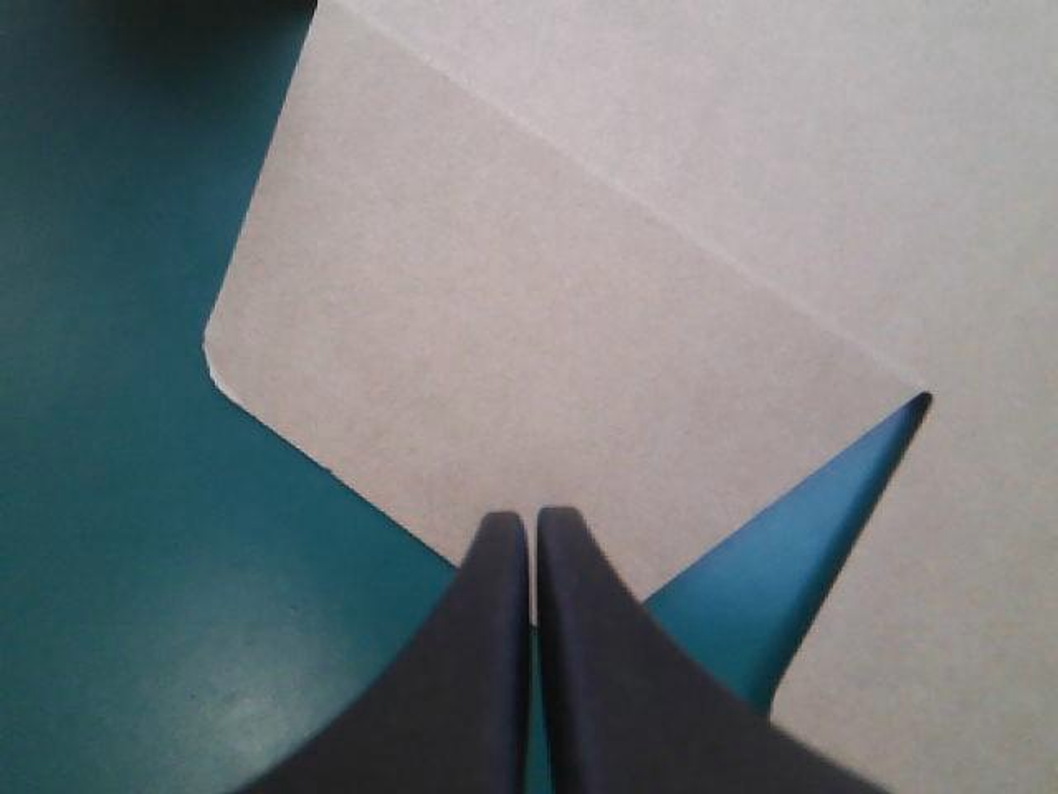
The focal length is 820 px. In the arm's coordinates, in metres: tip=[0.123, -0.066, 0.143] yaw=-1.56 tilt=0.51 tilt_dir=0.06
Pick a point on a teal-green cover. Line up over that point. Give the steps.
Teal-green cover: at (116, 578)
Where the gripper would land: (538, 537)
Gap right in the image ≈ -0.096 m
Gap up in the image ≈ -0.007 m
Image right, in the arm's axes = (cos(yaw), sin(yaw)) = (cos(-1.56), sin(-1.56)) = (0.011, -1.000)
Image up, in the arm's axes = (-sin(yaw), cos(yaw)) = (1.000, 0.011)
Move = gap right * image right + gap up * image up = -0.096 * (0.011, -1.000) + (-0.007) * (1.000, 0.011) = (-0.008, 0.096) m
Goal = tip + move = (0.123, -0.066) + (-0.008, 0.096) = (0.115, 0.030) m
Distance to move = sqrt((-0.008)^2 + 0.096^2) = 0.096 m
Lined up already (within 0.02 m)? 0.096 >= 0.02, so no
